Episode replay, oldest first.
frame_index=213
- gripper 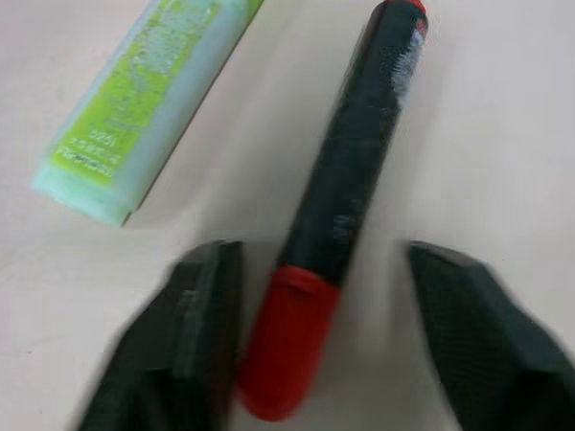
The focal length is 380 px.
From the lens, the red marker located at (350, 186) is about 91 mm away.
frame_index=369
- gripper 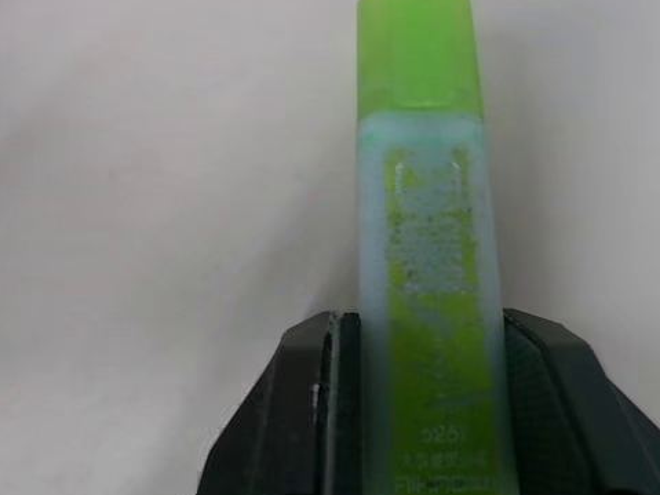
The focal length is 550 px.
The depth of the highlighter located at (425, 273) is 84 mm.
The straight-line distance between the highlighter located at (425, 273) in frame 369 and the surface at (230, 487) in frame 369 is 42 mm.
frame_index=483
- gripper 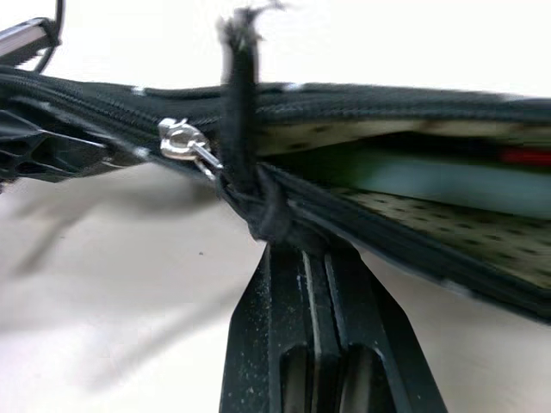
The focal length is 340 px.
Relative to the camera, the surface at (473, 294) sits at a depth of 63 mm.
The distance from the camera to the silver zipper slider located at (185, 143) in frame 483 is 69 mm.
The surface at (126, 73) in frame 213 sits 91 mm from the camera.
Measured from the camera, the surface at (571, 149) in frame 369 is 111 mm away.
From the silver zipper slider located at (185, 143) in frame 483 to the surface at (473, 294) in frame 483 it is 63 mm.
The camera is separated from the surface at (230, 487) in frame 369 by 60 mm.
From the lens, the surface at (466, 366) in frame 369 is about 78 mm away.
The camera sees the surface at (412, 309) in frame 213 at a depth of 98 mm.
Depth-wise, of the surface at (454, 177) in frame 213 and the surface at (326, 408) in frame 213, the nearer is the surface at (326, 408) in frame 213.
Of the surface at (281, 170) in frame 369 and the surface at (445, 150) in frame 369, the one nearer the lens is the surface at (445, 150) in frame 369.
